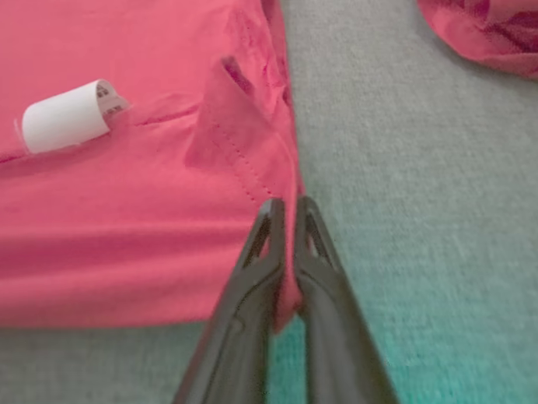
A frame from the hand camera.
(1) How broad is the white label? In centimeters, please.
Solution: 1.8 cm
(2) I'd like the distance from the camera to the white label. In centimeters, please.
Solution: 12.9 cm
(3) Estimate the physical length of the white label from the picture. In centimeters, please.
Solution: 3.5 cm
